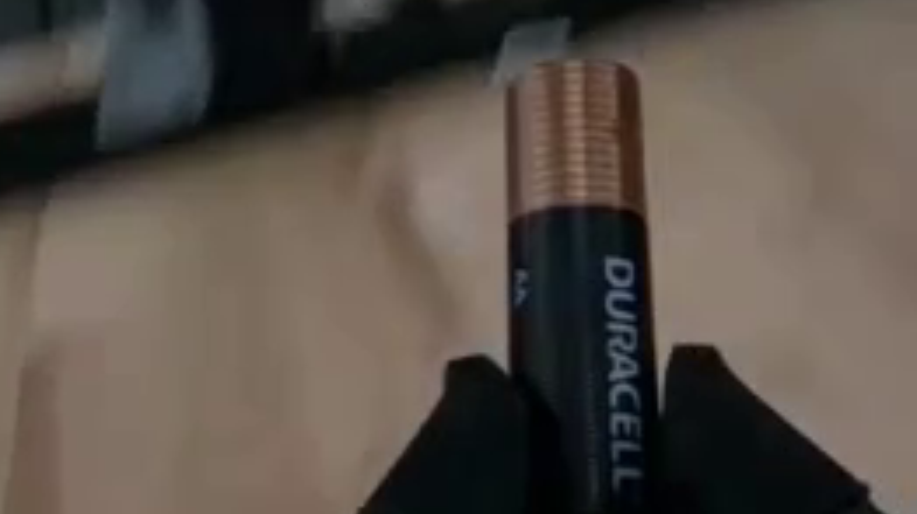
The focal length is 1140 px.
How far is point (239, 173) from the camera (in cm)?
48.3
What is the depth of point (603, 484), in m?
0.089
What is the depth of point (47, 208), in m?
0.489
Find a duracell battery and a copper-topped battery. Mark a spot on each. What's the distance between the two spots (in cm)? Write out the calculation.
Duracell battery: pixel (579, 330), depth ~ 9.8 cm
Copper-topped battery: pixel (572, 103), depth ~ 10.9 cm
Gap in the image plane ~ 2.1 cm
Depth gap = 10.9 - 9.8 = 1.1 cm
Straight-line distance = sqrt(gap in the image plane**2 + depth gap**2) = sqrt(2.1**2 + 1.1**2) = 2.4 cm
